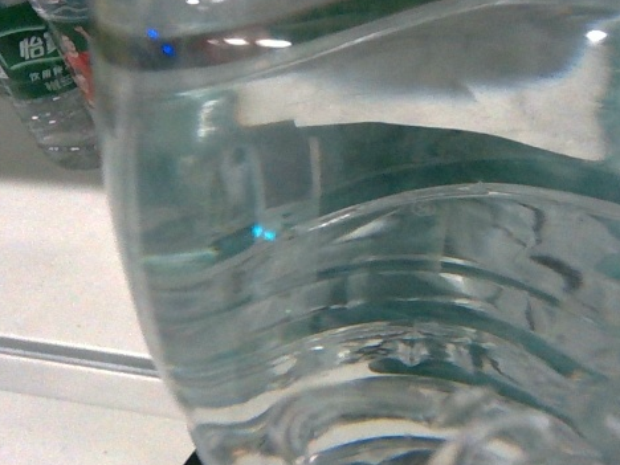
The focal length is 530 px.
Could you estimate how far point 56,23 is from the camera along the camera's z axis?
0.862 ft

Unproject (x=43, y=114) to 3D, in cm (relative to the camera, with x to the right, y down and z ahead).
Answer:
(-16.1, -7.2, 33.0)

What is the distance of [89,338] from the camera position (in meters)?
0.290

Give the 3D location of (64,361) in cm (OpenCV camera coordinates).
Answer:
(-12.8, 6.7, 28.7)

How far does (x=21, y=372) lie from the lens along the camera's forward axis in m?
0.296

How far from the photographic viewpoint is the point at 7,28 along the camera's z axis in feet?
0.947

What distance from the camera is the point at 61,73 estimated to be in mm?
310

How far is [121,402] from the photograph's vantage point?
28.6 cm

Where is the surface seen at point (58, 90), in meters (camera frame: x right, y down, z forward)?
(-0.146, -0.083, 0.317)

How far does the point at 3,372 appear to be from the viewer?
11.80 inches

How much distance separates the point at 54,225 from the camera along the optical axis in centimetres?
35.5

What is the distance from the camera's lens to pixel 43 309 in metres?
0.308
